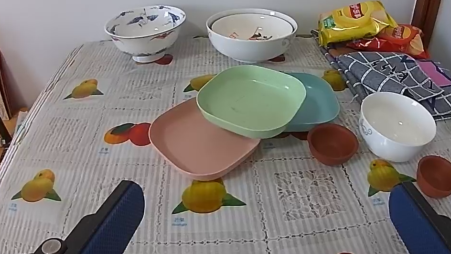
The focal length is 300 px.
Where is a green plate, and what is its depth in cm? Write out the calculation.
Location: (249, 100)
Edges: (203, 86), (295, 113)
Size in the image = √((295 - 203)² + (113 - 86)²) = 96 px
Actual size ≈ 14.2 cm
Depth = focal length × actual size / size in the image = 300 × 14.2 / 96 = 44.4 cm
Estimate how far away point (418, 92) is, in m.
0.508
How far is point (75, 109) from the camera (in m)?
0.444
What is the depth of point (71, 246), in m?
0.063
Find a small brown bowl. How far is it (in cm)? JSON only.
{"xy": [438, 178], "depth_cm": 36.3}
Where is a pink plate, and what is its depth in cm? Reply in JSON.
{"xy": [196, 146], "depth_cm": 40.0}
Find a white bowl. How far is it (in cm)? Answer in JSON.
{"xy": [395, 126], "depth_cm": 43.4}
